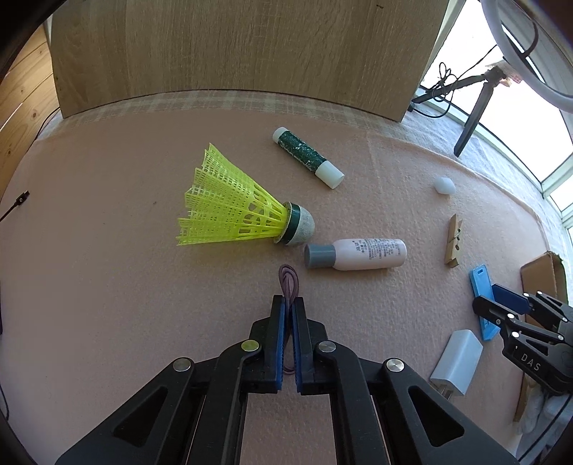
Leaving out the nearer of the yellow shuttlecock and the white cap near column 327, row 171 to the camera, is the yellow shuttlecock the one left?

no

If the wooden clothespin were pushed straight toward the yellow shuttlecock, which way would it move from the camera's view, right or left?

left

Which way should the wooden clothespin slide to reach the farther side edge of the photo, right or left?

left

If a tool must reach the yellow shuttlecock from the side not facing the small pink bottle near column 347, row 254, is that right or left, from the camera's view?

left

